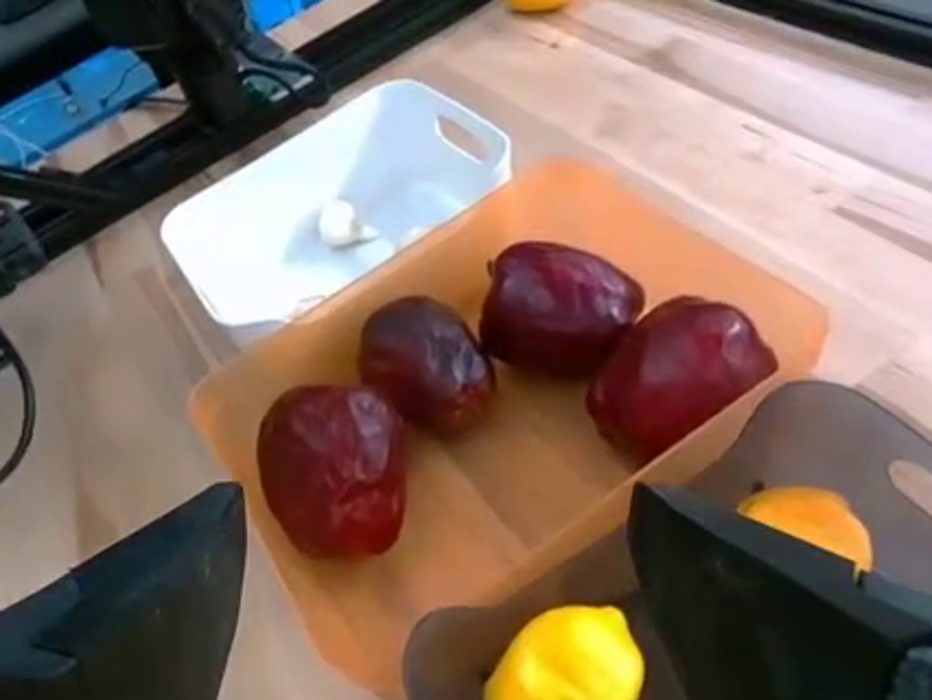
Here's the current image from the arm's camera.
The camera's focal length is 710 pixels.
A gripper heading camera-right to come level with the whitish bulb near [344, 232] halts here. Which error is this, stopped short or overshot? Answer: Overshot.
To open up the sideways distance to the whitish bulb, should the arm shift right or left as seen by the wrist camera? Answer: Right.
